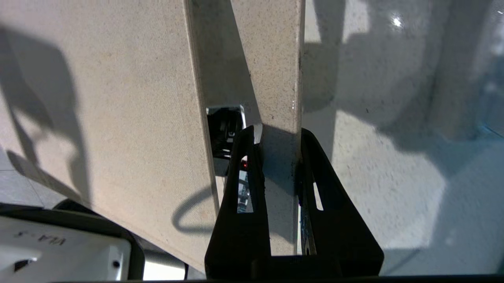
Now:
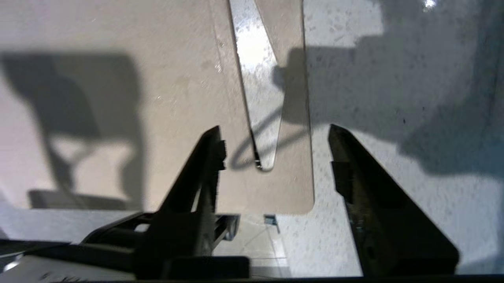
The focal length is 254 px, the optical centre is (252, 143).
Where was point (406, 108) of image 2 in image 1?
[369, 100]
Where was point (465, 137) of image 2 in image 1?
[409, 127]
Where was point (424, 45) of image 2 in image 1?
[387, 51]
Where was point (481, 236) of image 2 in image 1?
[411, 205]
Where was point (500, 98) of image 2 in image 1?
[434, 99]
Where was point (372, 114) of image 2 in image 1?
[343, 102]
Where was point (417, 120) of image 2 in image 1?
[377, 111]
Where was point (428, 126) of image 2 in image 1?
[384, 116]
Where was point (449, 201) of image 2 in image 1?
[392, 177]
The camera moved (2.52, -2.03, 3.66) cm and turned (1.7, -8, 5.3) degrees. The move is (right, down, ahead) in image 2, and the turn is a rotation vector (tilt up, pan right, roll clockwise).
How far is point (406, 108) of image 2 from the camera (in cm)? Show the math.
Match in image 1: (369, 100)
Lens distortion: small
Without the rotation = (369, 100) rotated by (-1.7, 8, -5.3) degrees = (410, 92)
Parallax in y = 92 - 108 = -16 px
Pixels from centre = 92 - 143 = -51 px
Depth = (focal length · move down - pixels from centre · move ahead) / parallax = (254 · (-2.03) - (-51) · 3.66) / (-16) = (-515.62 - (-186.66)) / (-16) = -328.96 / (-16) = 20.6 cm
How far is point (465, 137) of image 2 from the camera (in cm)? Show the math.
Match in image 1: (409, 127)
Lens distortion: small
Without the rotation = (409, 127) rotated by (-1.7, 8, -5.3) degrees = (460, 116)
Parallax in y = 116 - 137 = -21 px
Pixels from centre = 116 - 143 = -27 px
Depth = (focal length · move down - pixels from centre · move ahead) / parallax = (254 · (-2.03) - (-27) · 3.66) / (-21) = (-515.62 - (-98.82)) / (-21) = -416.8 / (-21) = 19.8 cm
